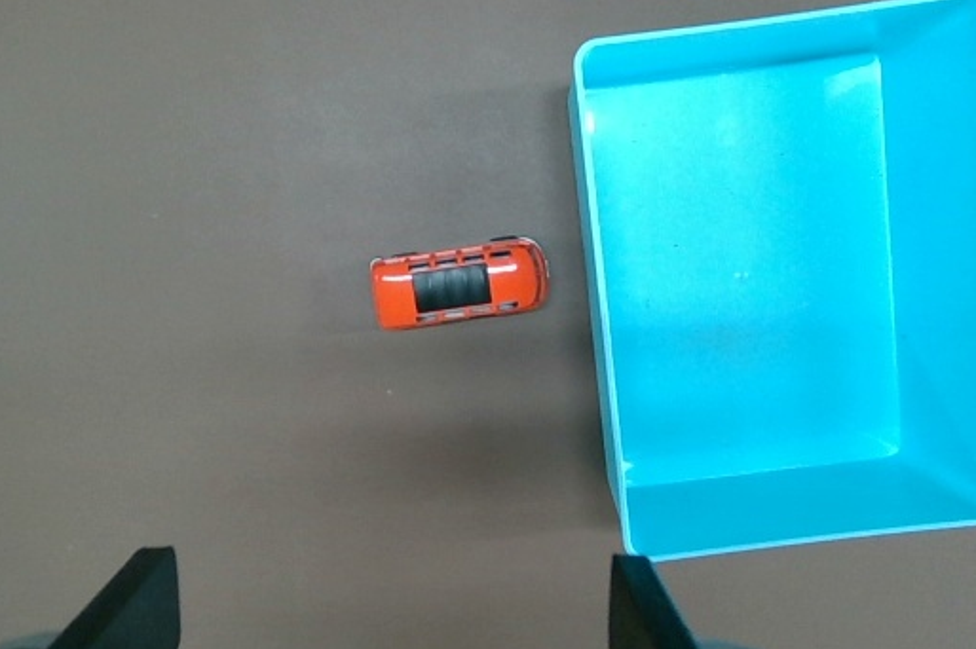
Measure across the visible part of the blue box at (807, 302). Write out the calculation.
True size ~ 32.3 cm
Opposite edges: (777, 18), (832, 537)
Apparent size = sqrt((832 - 777)**2 + (537 - 18)**2) = 522 px
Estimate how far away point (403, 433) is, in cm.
55.3
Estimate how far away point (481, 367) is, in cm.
54.7
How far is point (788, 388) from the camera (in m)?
0.543
